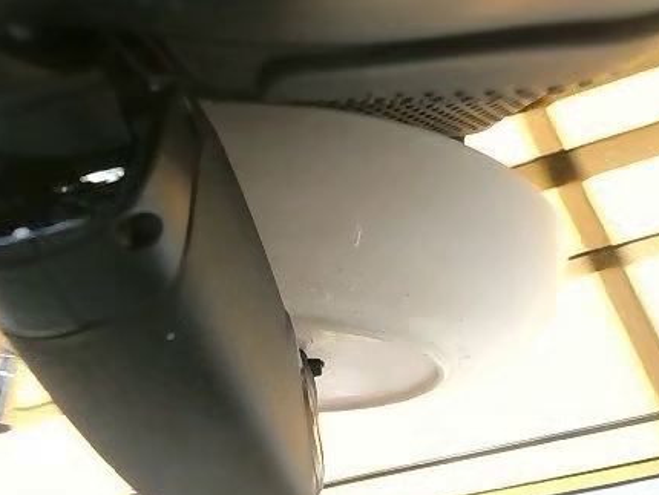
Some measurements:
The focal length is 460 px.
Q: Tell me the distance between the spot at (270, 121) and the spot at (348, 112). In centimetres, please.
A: My estimate is 1.2 cm.
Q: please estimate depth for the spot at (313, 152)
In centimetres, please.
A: Its depth is about 7.6 cm.
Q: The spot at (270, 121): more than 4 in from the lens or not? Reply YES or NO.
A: NO
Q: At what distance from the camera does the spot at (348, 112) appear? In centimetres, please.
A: 7.3 cm, roughly.
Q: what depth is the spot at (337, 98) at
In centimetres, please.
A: About 6.5 cm.
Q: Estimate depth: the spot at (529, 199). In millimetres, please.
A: I'd estimate 97 mm.
